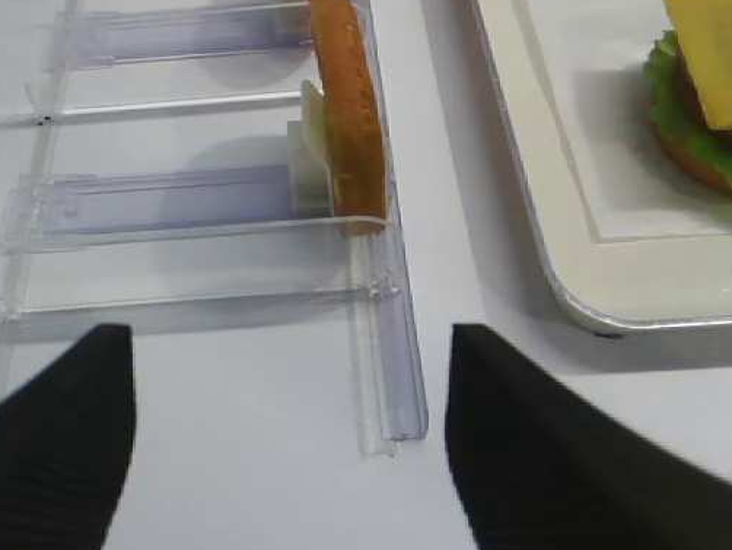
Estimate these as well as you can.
Question: Check: the brighter yellow slice at 710,15 lies to the left of the end effector? Answer yes or no.
Answer: no

Question: Approach-axis distance from fingertips to the brighter yellow slice at 710,15, please. Round it.
Answer: about 9 inches

